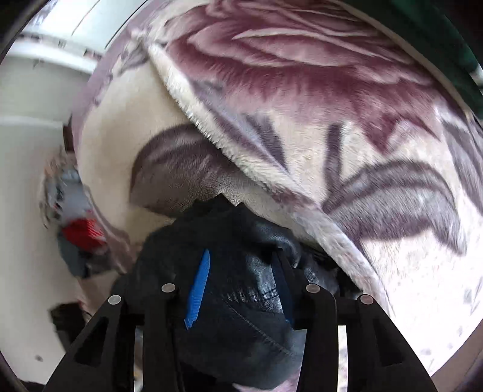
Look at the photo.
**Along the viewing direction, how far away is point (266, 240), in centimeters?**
~11.1 centimeters

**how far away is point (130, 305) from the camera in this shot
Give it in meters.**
~0.062 meters

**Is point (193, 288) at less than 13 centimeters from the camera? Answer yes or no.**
yes

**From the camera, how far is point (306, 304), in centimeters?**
~6.7 centimeters

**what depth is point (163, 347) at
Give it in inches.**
~1.7 inches

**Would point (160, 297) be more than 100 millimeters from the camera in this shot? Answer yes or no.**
no

